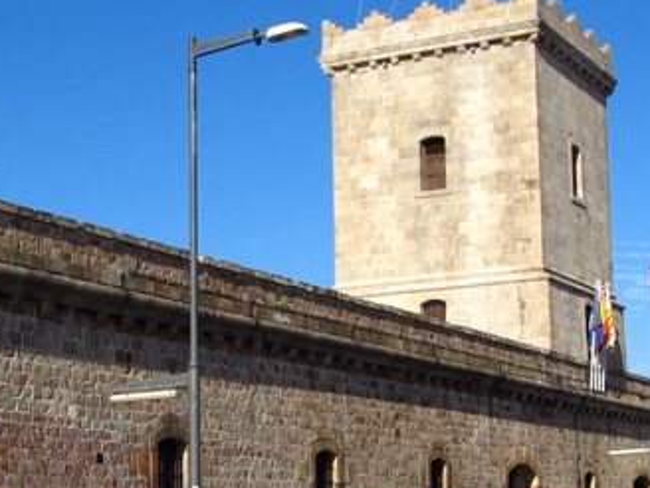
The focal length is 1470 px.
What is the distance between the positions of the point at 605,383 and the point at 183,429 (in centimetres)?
1864

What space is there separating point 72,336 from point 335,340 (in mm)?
6725

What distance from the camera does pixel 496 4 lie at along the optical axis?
124 ft

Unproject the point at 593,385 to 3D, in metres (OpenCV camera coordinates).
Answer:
(6.46, 3.43, 36.01)

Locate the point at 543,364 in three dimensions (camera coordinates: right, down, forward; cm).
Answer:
(491, 271, 3352)

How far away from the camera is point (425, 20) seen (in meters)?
38.8

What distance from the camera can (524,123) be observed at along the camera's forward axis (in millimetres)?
37121

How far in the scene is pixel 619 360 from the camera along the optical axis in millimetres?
40736

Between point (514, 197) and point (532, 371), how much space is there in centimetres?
620

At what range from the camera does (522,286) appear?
120 feet

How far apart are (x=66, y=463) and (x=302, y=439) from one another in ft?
20.2

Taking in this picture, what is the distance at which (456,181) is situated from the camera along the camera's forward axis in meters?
37.8

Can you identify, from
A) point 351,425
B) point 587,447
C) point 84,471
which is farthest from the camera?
point 587,447

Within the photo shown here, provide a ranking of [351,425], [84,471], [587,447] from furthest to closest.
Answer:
[587,447] → [351,425] → [84,471]

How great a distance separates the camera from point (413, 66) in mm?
38745

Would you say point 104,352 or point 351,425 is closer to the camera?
point 104,352

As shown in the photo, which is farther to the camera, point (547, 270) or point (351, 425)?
point (547, 270)

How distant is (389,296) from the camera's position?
125ft

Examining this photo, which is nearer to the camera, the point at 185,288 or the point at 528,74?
the point at 185,288

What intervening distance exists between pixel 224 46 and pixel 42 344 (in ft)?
14.3

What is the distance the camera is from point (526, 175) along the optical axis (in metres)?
37.1

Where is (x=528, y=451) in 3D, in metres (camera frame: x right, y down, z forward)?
(4.36, 4.47, 31.98)

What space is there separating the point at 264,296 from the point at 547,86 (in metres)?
17.0
